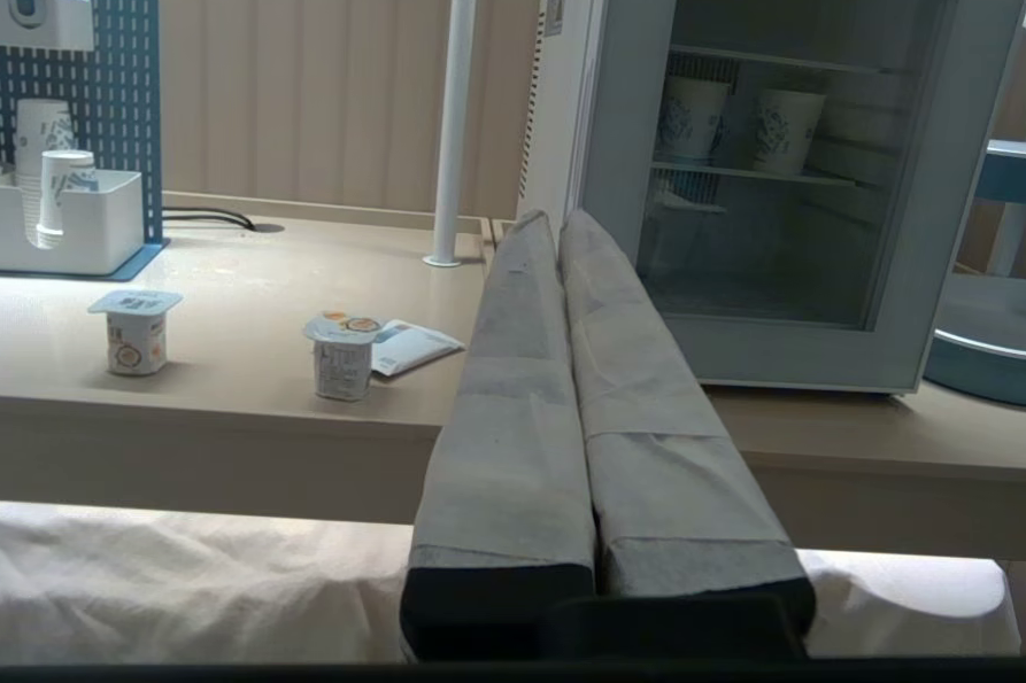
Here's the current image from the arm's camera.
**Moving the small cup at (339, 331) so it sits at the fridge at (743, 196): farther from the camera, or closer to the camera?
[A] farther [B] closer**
A

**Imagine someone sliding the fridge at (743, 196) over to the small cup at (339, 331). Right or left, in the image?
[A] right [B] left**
B

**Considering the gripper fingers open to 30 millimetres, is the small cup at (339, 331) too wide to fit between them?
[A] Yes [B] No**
A

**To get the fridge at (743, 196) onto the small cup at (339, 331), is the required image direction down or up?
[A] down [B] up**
A

